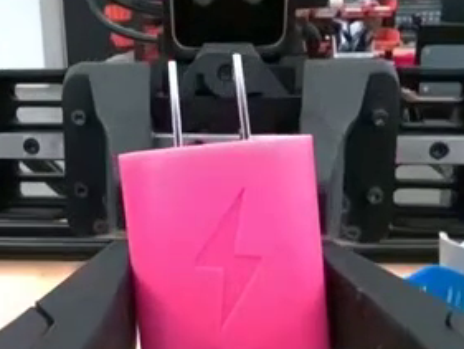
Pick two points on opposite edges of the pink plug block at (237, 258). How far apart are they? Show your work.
Real size ≈ 3.1 cm
Endpoints: (132, 270), (321, 249)
Apparent size = √((321 − 132)² + (270 − 249)²) = 190 px
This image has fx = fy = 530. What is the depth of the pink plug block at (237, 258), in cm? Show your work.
Depth = focal length × real size / apparent size = 530 × 3.1 / 190 = 8.6 cm
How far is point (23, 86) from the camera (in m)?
0.208
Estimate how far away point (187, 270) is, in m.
0.085
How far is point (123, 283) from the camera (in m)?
0.084
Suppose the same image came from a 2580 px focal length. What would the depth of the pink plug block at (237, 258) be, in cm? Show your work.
Depth = focal length × real size / apparent size = 2580 × 3.1 / 190 = 42.1 cm
